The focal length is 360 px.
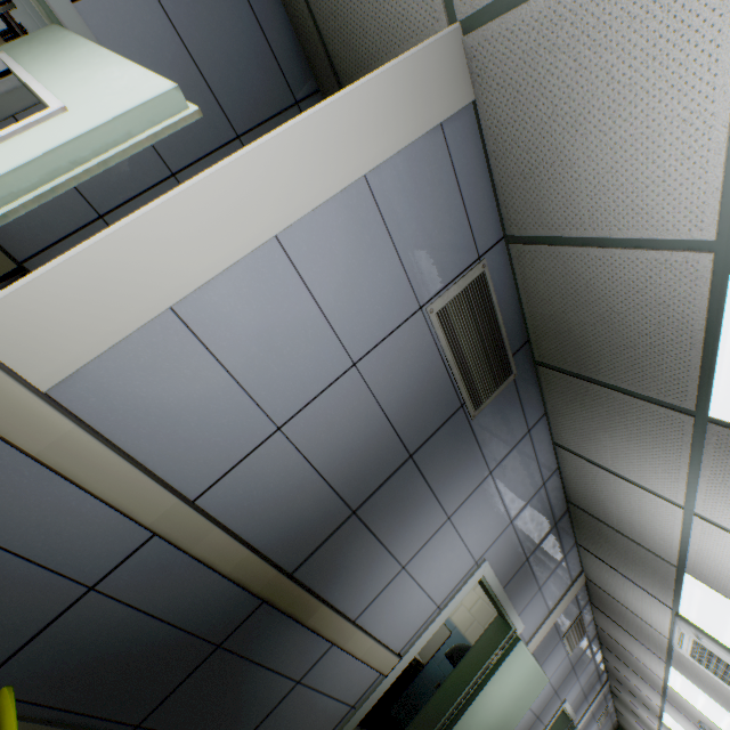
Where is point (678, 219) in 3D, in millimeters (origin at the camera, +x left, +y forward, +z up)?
(-1223, 1426, 568)

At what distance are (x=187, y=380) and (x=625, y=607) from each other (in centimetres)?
581

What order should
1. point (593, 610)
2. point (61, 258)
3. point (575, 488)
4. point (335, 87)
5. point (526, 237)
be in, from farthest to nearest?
point (593, 610)
point (575, 488)
point (335, 87)
point (526, 237)
point (61, 258)

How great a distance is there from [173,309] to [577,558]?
17.8 ft

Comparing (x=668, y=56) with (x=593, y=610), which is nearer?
(x=668, y=56)

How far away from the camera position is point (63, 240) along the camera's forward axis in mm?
2070

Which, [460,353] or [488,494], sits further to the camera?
[488,494]

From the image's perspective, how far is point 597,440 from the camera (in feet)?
9.02

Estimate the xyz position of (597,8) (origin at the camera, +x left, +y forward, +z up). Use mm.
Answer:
(-770, 1211, 1183)

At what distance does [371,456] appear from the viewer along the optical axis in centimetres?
213

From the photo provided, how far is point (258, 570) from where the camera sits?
6.15ft

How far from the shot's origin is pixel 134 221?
3.89 ft

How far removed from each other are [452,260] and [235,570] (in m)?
1.95

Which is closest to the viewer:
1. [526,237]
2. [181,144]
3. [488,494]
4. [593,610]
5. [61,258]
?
[61,258]

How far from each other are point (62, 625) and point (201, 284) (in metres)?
1.50

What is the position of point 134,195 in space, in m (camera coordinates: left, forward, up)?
(1.38, 2.18, 1.01)

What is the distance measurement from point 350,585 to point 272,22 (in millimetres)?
3624

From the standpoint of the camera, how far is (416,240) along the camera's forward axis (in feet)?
6.04

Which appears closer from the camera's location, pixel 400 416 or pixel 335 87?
pixel 400 416

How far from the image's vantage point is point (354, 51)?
2.10m

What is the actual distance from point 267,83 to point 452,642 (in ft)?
20.7

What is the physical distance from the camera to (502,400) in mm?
2678

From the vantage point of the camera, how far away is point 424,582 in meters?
2.87
